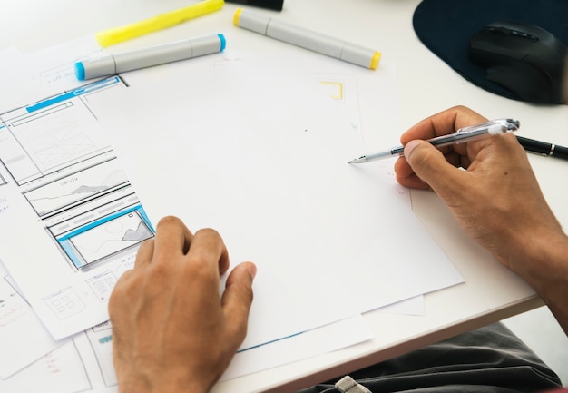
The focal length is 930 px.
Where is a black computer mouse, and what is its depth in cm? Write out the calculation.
Position in the image: (523, 60)
Edge pixels: (474, 34), (567, 86)
Span in the image = sqrt((567 - 474)^2 + (86 - 34)^2) = 107 px
True span ≈ 9.9 cm
Distance from the camera = focal length * true span / span in the image = 930 * 9.9 / 107 = 86.0 cm
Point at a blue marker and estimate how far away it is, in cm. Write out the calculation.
Position in the image: (150, 56)
Edge pixels: (75, 73), (224, 42)
Span in the image = sqrt((224 - 75)^2 + (73 - 42)^2) = 152 px
True span ≈ 13.9 cm
Distance from the camera = focal length * true span / span in the image = 930 * 13.9 / 152 = 85.0 cm
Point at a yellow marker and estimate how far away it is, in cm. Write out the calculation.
Position in the image: (307, 39)
Edge pixels: (234, 15), (377, 61)
Span in the image = sqrt((377 - 234)^2 + (61 - 15)^2) = 150 px
True span ≈ 14.3 cm
Distance from the camera = focal length * true span / span in the image = 930 * 14.3 / 150 = 88.7 cm
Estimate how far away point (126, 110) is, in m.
0.815
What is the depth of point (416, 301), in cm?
71.6
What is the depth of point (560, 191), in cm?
80.0
